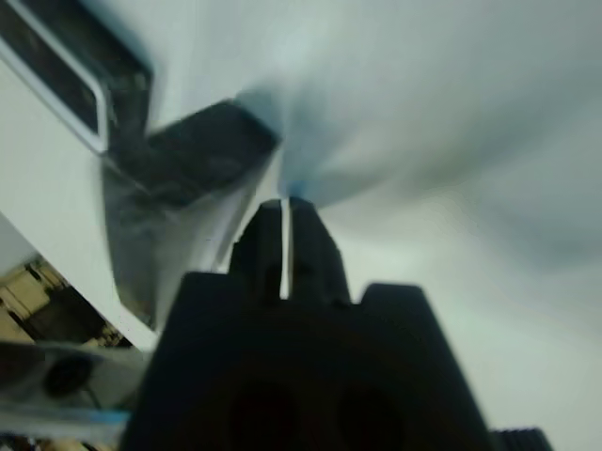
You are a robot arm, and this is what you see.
the point at <61, 131> camera range: 19.5 cm
the point at <490, 234> camera range: 8.4 cm
the point at <302, 149> camera range: 10.1 cm
